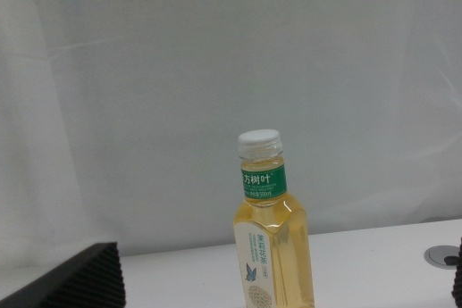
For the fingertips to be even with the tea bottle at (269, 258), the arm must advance 0.208 m.
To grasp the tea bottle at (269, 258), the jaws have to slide left.
